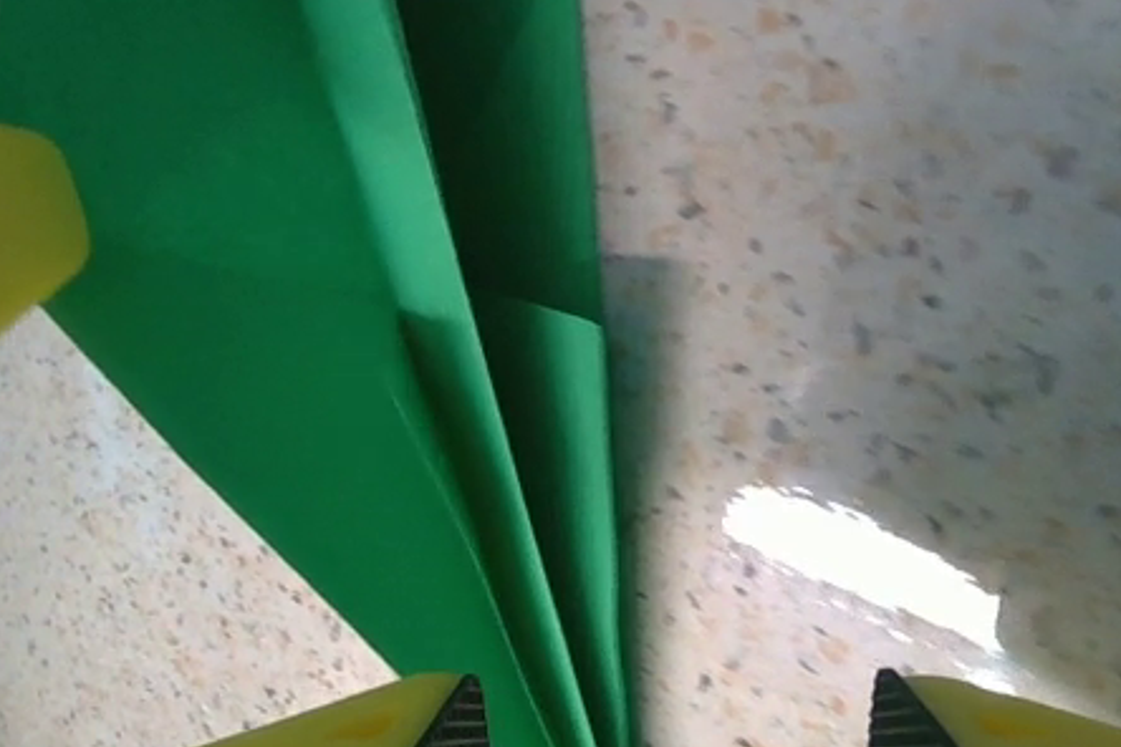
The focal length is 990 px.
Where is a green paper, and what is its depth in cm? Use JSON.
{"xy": [193, 31], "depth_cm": 12.8}
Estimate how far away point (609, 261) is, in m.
0.13
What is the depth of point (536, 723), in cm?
14.3
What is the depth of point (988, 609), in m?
0.10
